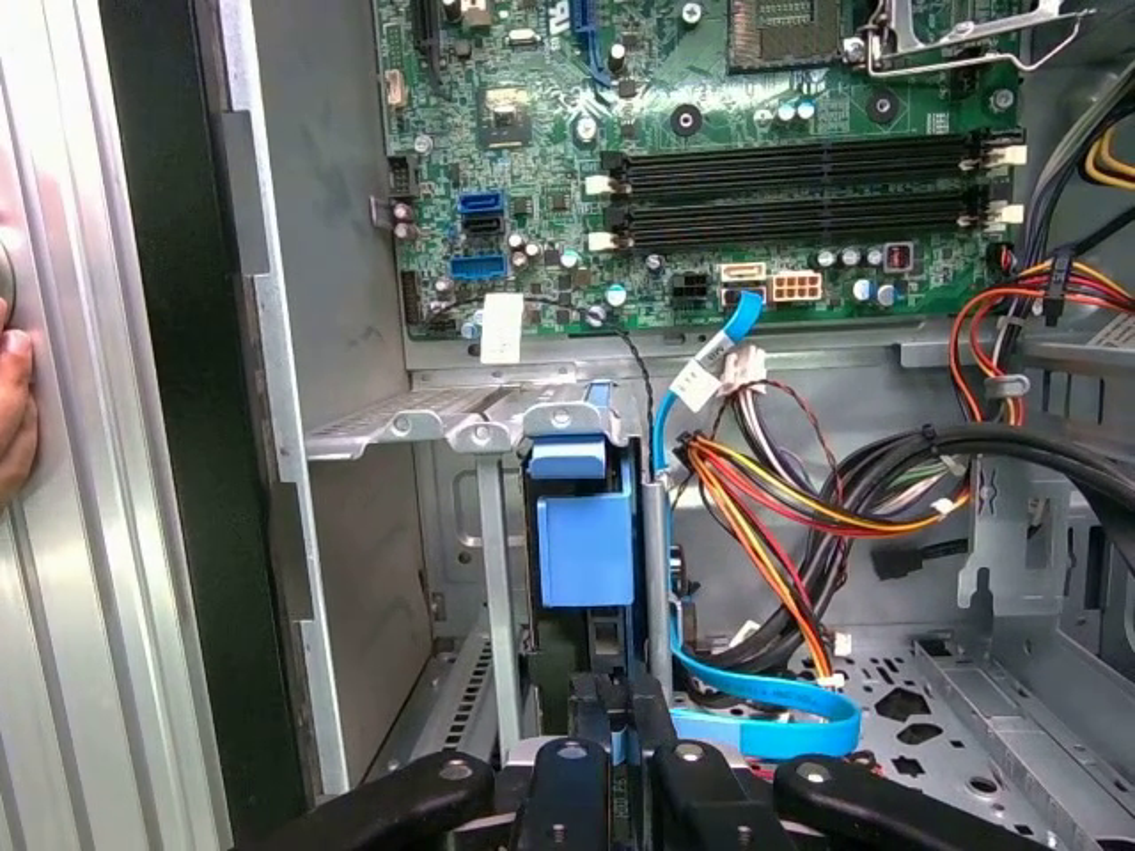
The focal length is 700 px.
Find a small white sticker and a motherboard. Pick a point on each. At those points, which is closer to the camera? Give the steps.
Small white sticker: pixel (502, 305), depth ≈ 23.6 cm
Motherboard: pixel (632, 163), depth ≈ 27.4 cm
Comparison: 23.6 < 27.4
Closer: small white sticker
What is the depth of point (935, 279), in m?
0.279
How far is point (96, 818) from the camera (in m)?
0.374
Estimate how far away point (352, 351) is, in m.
0.249
